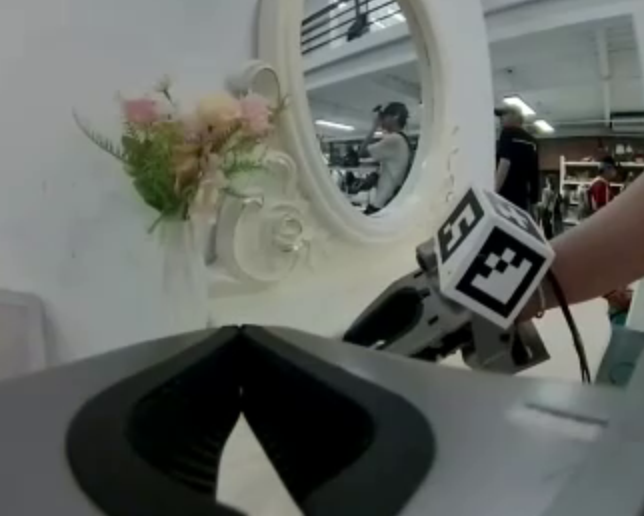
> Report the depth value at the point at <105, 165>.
28 centimeters.
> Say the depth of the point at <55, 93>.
21 centimeters.
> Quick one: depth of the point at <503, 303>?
22 centimeters.
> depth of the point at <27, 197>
23 centimeters.
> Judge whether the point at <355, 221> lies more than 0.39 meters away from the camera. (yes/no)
Yes.
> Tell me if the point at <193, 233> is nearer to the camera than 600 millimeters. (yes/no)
Yes.
